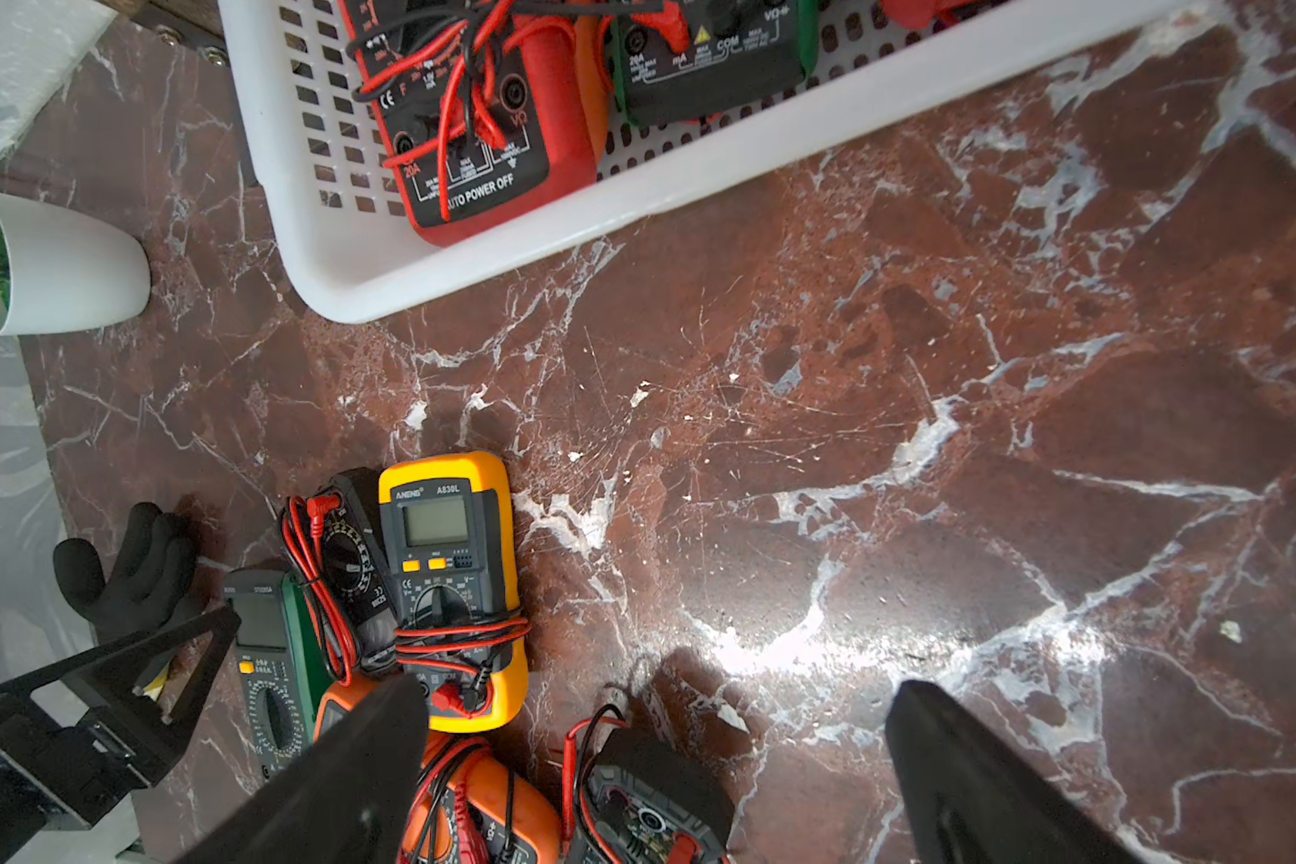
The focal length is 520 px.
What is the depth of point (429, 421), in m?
0.33
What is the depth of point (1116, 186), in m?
0.18
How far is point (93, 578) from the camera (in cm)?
46.6
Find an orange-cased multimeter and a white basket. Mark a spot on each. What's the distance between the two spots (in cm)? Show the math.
Orange-cased multimeter: at (442, 496), depth ≈ 28.5 cm
White basket: at (365, 269), depth ≈ 21.0 cm
Offset in the image plane ≈ 9.8 cm
Depth offset = 28.5 - 21.0 = 7.5 cm
Total distance = √(offset in the image plane² + depth offset²) = √(9.8² + 7.5²) = 12.3 cm
